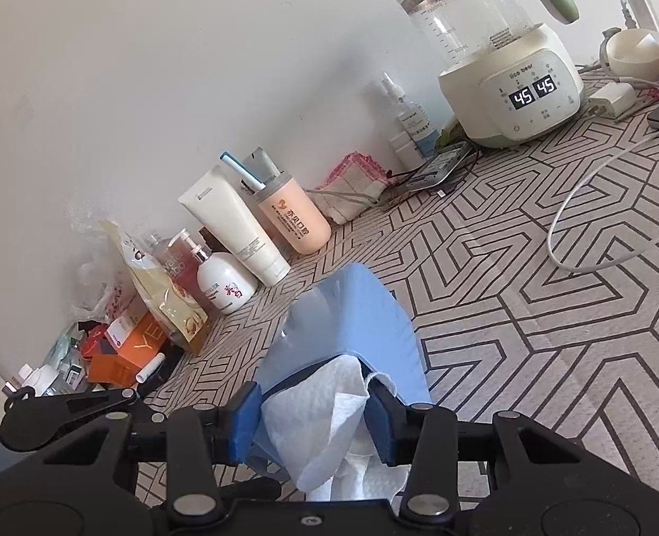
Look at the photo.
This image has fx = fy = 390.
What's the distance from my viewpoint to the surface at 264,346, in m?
0.401 m

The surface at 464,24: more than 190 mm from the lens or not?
yes

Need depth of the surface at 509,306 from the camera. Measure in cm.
21.5 cm

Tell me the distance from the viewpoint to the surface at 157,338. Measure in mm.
608 mm

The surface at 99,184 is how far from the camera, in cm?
64.8 cm

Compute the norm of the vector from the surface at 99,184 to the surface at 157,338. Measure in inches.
12.5 in

